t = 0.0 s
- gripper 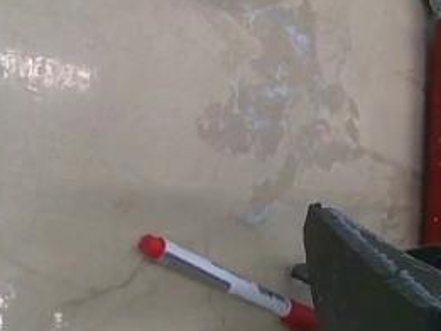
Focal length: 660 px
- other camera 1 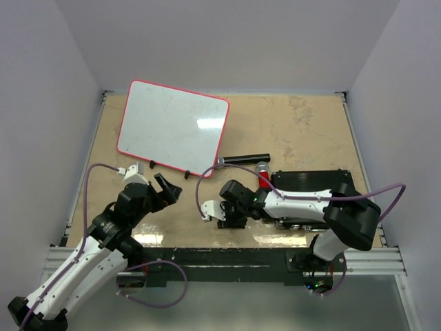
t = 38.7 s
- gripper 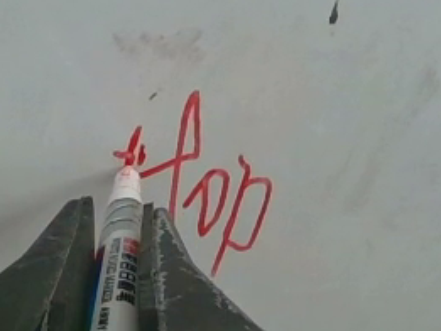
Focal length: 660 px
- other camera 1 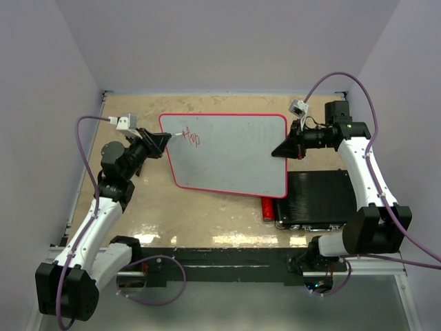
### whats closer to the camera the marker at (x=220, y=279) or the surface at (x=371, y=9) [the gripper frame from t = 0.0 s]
The marker at (x=220, y=279) is nearer.

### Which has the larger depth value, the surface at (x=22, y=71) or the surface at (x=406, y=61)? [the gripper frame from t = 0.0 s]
Farther: the surface at (x=406, y=61)

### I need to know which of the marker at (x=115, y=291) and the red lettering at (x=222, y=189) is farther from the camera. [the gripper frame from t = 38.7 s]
That's the red lettering.

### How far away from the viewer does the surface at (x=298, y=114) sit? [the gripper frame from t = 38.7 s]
About 22.1 centimetres.

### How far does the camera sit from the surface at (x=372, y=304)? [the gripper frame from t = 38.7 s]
28.8 centimetres.

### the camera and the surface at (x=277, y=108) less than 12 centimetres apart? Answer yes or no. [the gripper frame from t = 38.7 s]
No

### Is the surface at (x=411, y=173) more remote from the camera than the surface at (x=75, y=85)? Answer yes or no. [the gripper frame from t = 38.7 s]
Yes

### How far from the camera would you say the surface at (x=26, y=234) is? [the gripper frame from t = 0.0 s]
It's 26.6 centimetres away.

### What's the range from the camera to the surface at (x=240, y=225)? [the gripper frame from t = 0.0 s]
Looks like 34.6 centimetres.

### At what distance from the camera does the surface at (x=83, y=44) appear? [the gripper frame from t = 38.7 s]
Somewhere near 18.1 centimetres.

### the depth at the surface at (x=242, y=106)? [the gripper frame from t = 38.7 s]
Estimated at 21.1 centimetres.

